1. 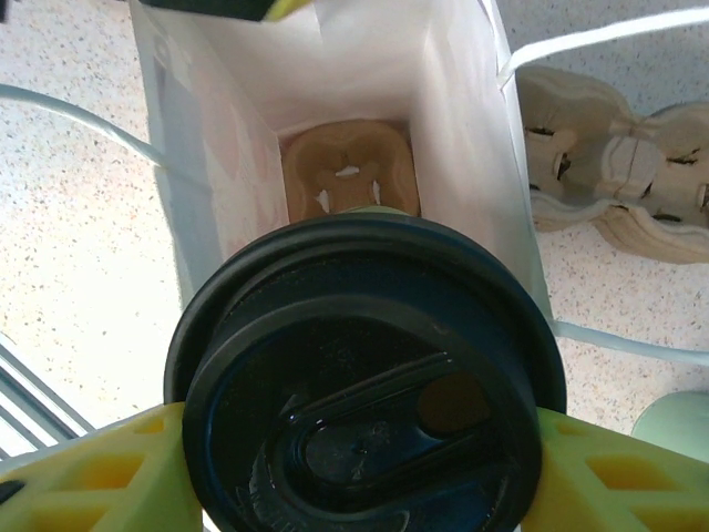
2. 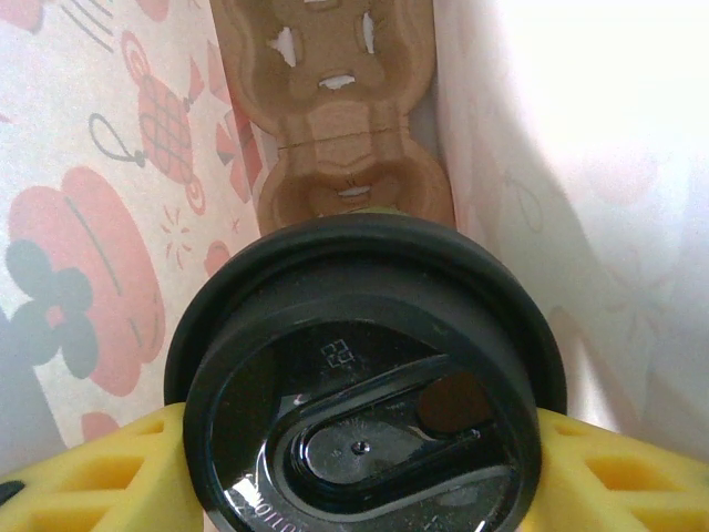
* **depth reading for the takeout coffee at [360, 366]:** 81 mm
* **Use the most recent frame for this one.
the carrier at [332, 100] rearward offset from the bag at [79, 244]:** 125 mm
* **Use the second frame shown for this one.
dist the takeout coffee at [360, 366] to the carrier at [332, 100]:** 178 mm
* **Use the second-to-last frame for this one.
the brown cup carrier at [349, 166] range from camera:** 359 mm
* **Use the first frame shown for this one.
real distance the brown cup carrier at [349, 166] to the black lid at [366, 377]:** 296 mm
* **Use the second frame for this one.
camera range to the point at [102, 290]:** 106 mm
